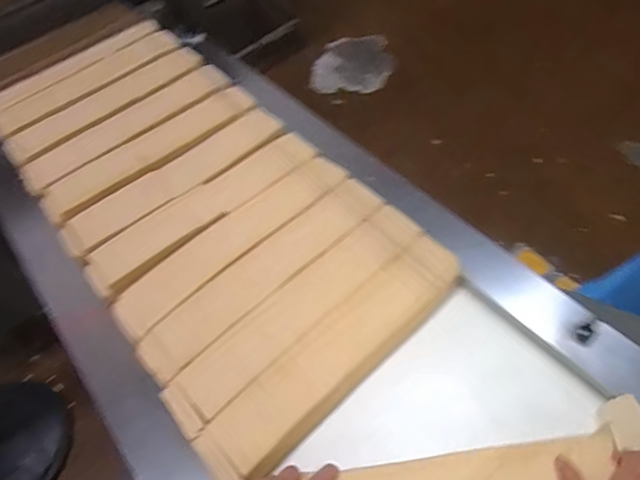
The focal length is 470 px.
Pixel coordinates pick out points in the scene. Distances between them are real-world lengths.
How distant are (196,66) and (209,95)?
0.096m

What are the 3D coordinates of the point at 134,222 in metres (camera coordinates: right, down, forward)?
(-0.286, -0.027, 0.745)

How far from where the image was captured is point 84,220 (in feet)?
2.492

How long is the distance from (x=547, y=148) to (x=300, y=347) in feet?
5.592

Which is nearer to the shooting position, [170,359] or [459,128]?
[170,359]

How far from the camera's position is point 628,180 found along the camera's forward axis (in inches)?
72.44

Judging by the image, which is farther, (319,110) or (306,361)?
(319,110)

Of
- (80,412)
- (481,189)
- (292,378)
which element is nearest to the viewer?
(292,378)

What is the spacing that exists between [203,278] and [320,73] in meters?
1.748

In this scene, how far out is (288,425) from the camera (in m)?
0.544

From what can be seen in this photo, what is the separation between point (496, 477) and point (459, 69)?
173.7 centimetres

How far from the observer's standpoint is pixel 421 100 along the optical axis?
197.6cm

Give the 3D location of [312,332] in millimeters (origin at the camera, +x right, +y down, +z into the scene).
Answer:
(-9, 117, 601)

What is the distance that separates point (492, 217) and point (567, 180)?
328 millimetres

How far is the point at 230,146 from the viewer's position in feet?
2.679

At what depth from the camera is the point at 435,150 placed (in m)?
1.994

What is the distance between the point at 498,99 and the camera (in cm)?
186.6

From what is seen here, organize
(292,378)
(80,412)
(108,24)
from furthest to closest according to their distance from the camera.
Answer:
1. (80,412)
2. (108,24)
3. (292,378)

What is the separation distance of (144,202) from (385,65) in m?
1.729

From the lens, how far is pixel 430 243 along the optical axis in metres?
0.650

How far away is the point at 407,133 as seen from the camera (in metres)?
2.021

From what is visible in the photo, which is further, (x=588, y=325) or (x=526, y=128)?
(x=526, y=128)

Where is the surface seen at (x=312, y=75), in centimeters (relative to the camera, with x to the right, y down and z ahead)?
(-3.5, -77.0, 220.7)
